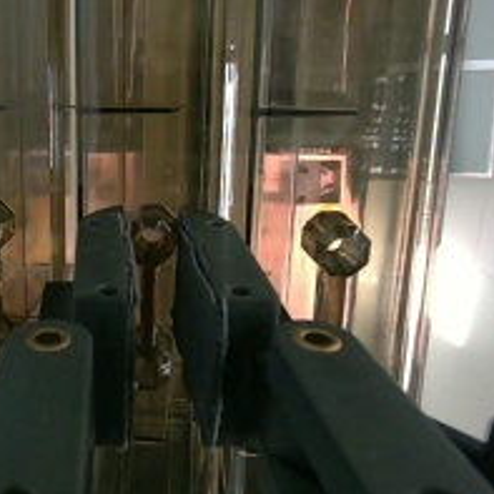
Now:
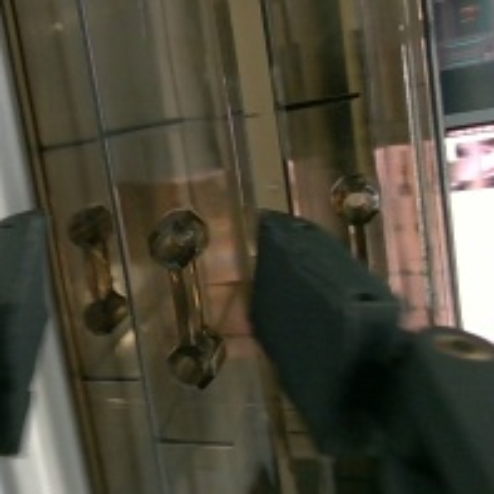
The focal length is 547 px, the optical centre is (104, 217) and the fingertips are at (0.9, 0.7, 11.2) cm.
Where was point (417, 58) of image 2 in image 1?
[432, 74]
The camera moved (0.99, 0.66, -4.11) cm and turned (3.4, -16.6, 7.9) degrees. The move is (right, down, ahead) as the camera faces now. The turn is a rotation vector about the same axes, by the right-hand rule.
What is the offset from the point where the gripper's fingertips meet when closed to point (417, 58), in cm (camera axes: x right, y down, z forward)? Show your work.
Match in image 1: (432, 74)
Lens distortion: small
Corrected for the turn = (432, 74) rotated by (-3.4, 16.6, -7.9) degrees = (662, 10)
Disparity in x = 662 - 417 = 245 px
Pixels from centre = 662 - 104 = 558 px
Depth = (focal length * move right - pixels from centre * move ahead) / disparity = (547 * 0.99 - 558 * (-4.11)) / 245 = (541.53 - (-2293.38)) / 245 = 2834.91 / 245 = 11.6 cm
Right of the camera = (x - centre x) * depth / focal length = (417 - 104) * 11.6 / 547 = 6.6 cm
Down from the camera = (y - centre y) * depth / focal length = (58 - 217) * 11.6 / 547 = -3.4 cm
From the fingertips = (right, down, depth) - fingertips = (6.6, -3.4, 11.6) - (0.9, 0.7, 11.2) = (5.7, -4.1, 0.4) cm
Would closing now pinch that exact spot? no
